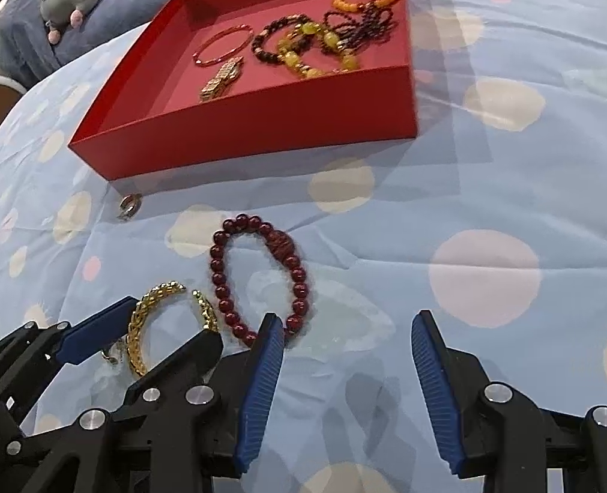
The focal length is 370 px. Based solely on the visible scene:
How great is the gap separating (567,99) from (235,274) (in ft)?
0.70

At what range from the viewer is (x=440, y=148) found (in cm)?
18.0

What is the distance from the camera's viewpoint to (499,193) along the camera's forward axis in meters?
0.16

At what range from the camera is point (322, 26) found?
0.825 feet

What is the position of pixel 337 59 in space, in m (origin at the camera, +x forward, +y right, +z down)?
(0.244, 0.022, -0.135)

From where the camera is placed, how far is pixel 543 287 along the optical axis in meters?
0.13

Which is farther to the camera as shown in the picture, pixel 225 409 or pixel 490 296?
pixel 490 296

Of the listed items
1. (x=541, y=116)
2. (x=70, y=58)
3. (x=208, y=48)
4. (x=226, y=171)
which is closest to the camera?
(x=541, y=116)

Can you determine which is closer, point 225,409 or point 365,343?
point 225,409

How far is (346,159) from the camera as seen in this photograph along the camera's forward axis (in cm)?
19.7

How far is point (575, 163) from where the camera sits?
0.15 meters

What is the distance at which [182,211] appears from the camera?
0.22 metres

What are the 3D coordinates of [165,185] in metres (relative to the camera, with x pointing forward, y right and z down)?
(0.240, -0.095, -0.040)

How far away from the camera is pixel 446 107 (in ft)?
0.63

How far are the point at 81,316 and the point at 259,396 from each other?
0.617ft

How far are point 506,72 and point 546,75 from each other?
0.088 ft

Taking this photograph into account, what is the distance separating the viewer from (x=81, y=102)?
0.39 meters

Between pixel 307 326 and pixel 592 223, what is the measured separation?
14.1 centimetres

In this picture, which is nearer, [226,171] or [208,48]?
[226,171]

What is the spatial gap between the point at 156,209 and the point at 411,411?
193mm

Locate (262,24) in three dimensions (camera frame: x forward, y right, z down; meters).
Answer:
(0.307, -0.044, -0.208)

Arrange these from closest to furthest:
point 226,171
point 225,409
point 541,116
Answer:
point 225,409, point 541,116, point 226,171

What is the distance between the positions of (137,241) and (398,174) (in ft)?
0.55
